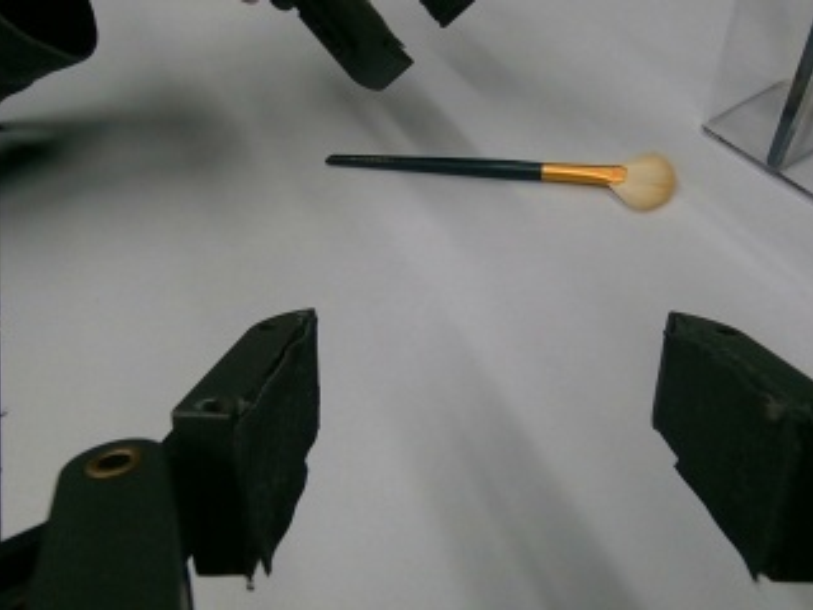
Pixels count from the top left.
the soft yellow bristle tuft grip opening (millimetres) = 21
